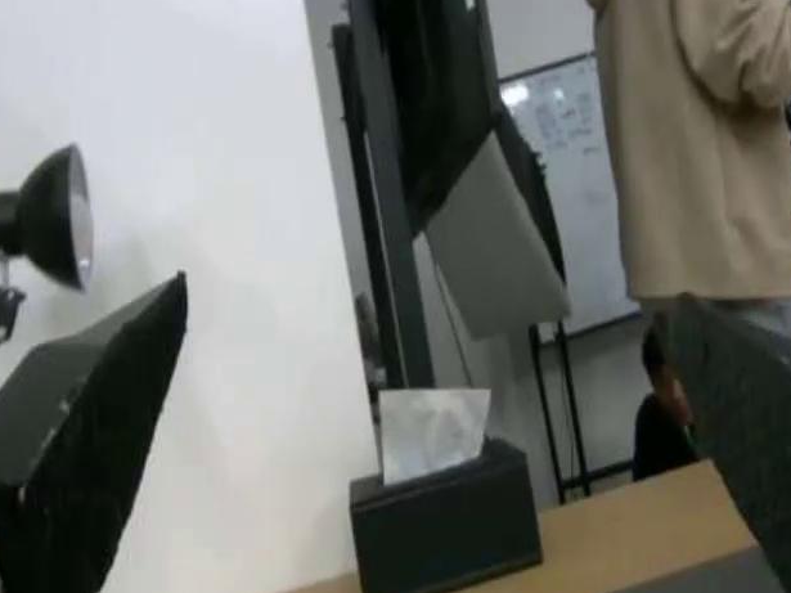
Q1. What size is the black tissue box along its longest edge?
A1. I'd guess 19.4 cm.

